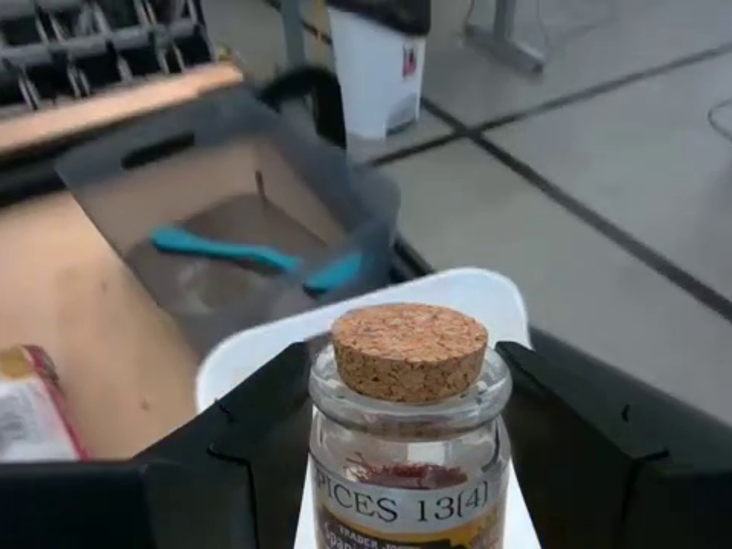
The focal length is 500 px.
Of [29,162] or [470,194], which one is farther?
[470,194]

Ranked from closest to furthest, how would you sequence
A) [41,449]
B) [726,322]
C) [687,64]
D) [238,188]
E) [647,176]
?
[41,449] < [238,188] < [726,322] < [647,176] < [687,64]

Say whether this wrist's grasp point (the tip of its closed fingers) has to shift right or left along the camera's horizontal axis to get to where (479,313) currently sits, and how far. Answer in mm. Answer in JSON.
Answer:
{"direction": "right", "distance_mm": 41}

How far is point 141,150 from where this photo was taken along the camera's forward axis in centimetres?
34.6

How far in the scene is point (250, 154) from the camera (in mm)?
391

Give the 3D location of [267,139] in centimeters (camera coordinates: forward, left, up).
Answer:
(37.2, 7.5, 10.2)

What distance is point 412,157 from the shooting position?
79.87 inches

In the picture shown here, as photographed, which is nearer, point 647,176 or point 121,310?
point 121,310

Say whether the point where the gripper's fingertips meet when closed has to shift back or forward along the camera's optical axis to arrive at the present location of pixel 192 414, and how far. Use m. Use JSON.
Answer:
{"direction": "forward", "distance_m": 0.157}

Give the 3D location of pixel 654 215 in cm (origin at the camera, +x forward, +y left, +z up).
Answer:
(169.9, -98.5, 20.0)

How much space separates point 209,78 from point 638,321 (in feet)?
4.221

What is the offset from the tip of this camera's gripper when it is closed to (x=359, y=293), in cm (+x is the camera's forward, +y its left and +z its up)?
(17.7, 1.2, 0.8)

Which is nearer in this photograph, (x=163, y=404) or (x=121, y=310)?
(x=163, y=404)

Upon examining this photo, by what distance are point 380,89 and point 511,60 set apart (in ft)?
3.576

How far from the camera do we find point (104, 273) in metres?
0.350

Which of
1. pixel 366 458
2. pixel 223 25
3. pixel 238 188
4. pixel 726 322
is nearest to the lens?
pixel 366 458

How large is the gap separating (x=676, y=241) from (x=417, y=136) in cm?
107.0

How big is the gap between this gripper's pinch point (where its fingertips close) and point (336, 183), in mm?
222

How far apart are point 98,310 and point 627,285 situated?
4.897 ft

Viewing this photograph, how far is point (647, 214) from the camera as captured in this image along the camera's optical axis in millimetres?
1708

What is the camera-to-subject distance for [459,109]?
231.1 cm

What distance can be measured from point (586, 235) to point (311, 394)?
5.661 ft

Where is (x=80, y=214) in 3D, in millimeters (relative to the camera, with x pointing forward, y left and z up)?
(404, 238, 50)

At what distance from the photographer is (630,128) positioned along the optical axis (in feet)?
6.950

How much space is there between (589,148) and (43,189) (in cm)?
203.5

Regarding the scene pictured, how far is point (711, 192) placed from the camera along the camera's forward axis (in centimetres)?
177.4

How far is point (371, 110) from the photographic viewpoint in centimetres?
204.6
